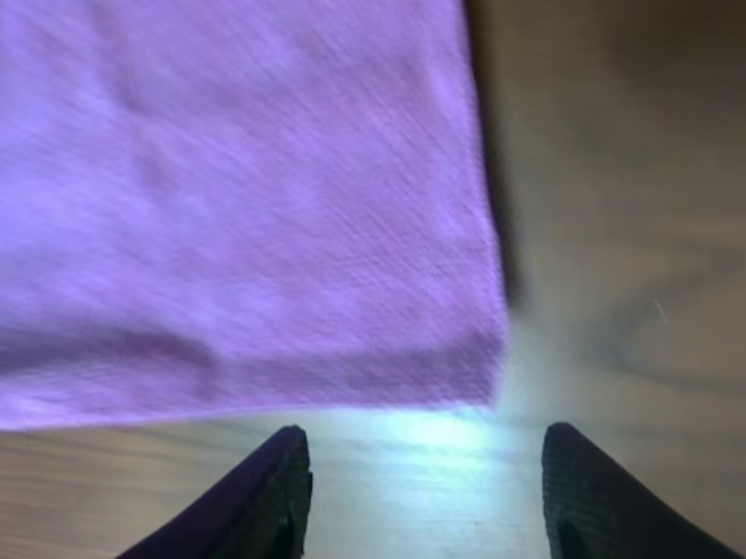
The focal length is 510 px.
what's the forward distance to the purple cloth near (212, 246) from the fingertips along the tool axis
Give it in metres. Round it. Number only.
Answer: 0.14
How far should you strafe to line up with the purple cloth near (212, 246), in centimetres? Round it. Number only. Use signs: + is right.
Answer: -9
